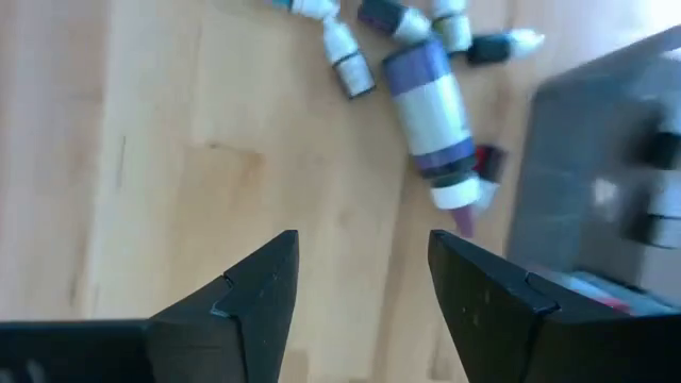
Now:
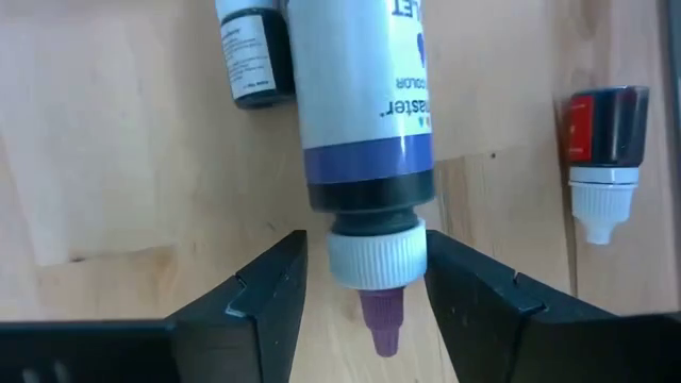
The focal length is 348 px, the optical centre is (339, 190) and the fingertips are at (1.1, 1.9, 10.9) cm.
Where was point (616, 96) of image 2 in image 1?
[493, 151]
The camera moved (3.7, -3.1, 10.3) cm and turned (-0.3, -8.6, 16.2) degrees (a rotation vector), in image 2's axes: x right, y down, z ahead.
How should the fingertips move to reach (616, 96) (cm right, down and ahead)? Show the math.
Match in image 1: (493, 151)
Lens distortion: small
Corrected for the turn = (493, 151) rotated by (0.3, 8.6, -16.2) degrees = (541, 93)
Shift in x = 541 - 616 = -75 px
Pixels from centre = 541 - 339 = 202 px
Depth = (focal length × move right - pixels from centre × move ahead) / shift = (348 × 3.7 - 202 × 10.3) / (-75) = (1287.6 - 2080.6) / (-75) = -793 / (-75) = 10.6 cm
Right of the camera ≈ 8.6 cm
Down from the camera ≈ -2.9 cm
Offset = (right, down, depth) - fingertips = (8.6, -2.9, 10.6) - (1.1, 1.9, 10.9) = (7.5, -4.8, -0.3) cm
Is that point where the fingertips would close? no
